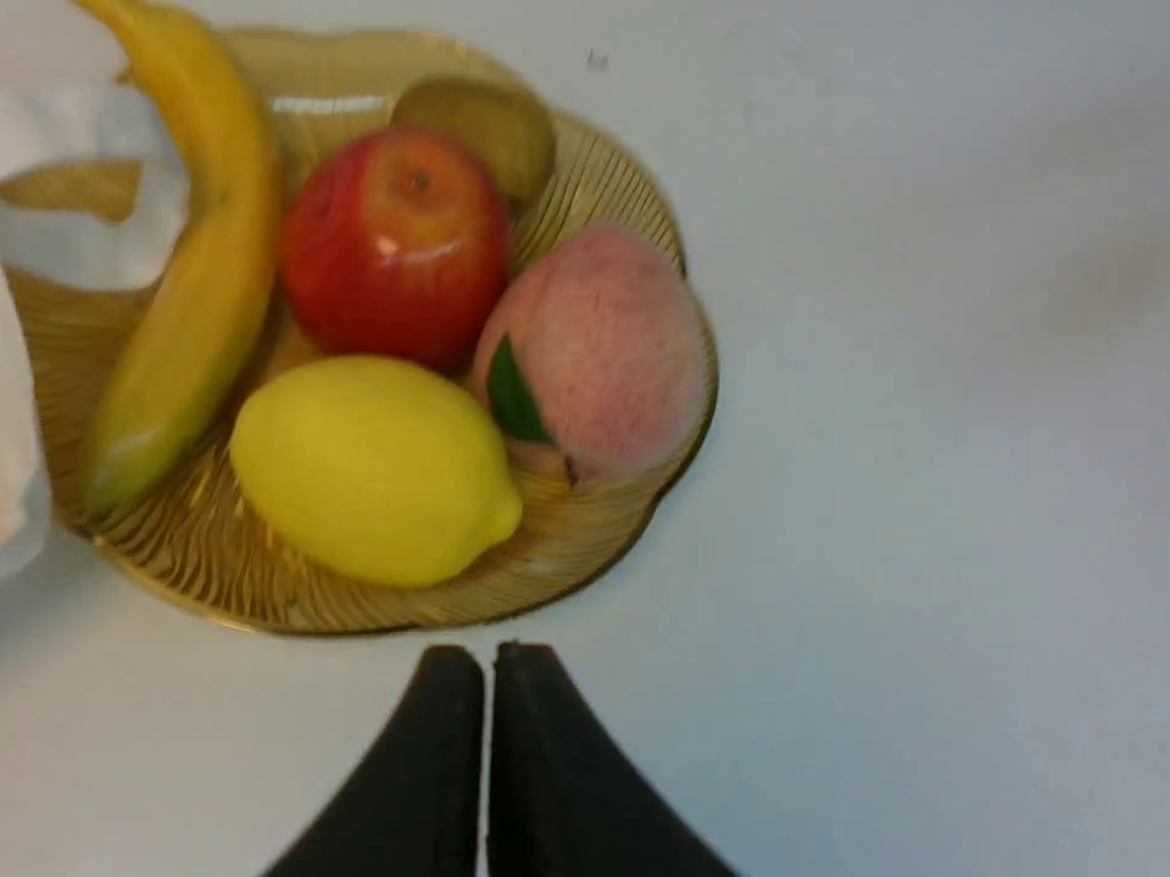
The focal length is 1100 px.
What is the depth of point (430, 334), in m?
0.34
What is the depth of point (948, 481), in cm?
42.1
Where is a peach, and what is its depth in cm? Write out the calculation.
Pixel: (596, 320)
Edges: (528, 270), (671, 455)
Size in pixels = sqrt((671 - 528)^2 + (455 - 270)^2) = 234 px
Physical size: about 7.1 cm
Distance = focal length * physical size / size in pixels = 1100 * 7.1 / 234 = 33.4 cm
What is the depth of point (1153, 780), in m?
0.37
